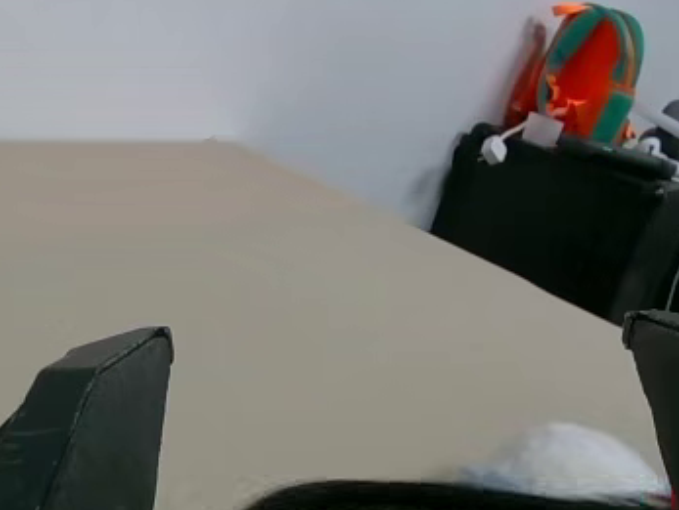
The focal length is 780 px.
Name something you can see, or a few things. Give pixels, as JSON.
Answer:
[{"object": "black cabinet", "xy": [572, 217]}]

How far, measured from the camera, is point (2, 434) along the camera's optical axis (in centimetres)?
6.9

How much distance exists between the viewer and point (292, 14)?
0.87 m

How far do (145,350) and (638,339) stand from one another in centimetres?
6.6

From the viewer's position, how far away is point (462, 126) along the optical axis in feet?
4.16

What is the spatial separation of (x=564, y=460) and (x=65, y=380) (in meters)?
0.25

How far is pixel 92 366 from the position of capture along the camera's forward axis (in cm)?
7.9

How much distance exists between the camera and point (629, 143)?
1265mm

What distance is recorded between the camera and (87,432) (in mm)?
72

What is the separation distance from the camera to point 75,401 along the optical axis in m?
0.07

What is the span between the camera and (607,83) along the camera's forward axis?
1.23 metres

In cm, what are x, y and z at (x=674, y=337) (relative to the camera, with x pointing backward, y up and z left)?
(-9.4, -1.0, -4.1)

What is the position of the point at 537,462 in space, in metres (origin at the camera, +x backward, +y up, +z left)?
(-0.292, -0.079, -0.075)
